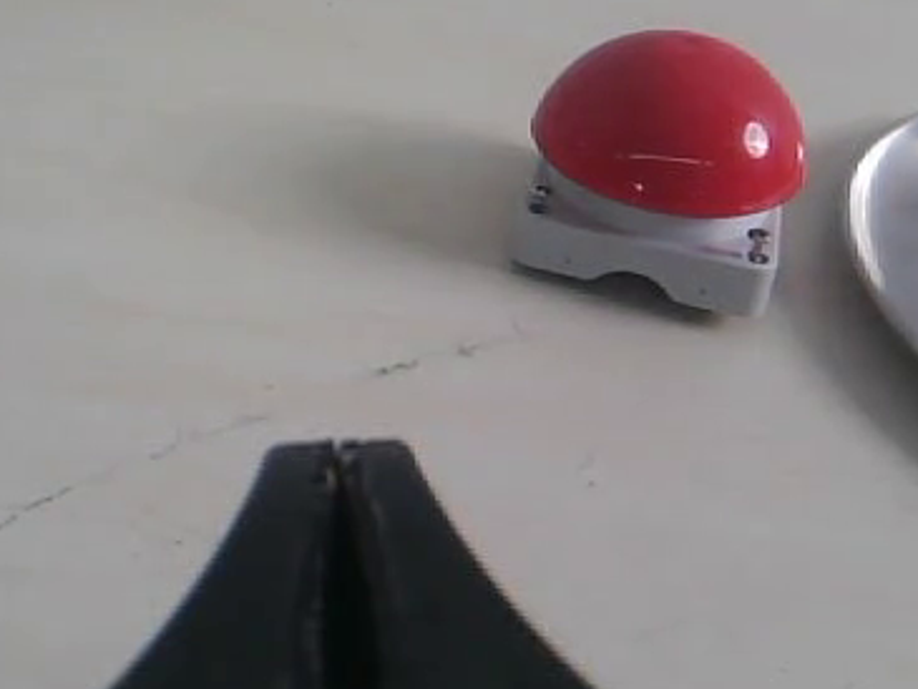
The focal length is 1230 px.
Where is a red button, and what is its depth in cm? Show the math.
Pixel: (670, 121)
Edges: (534, 124), (801, 124)
Apparent size = 801 − 534 = 267 px
Actual size ≈ 7.6 cm
Depth = focal length × actual size / apparent size = 1230 × 7.6 / 267 = 35.0 cm
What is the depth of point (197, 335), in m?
0.383
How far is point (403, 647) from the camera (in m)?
0.080
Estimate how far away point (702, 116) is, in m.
0.345
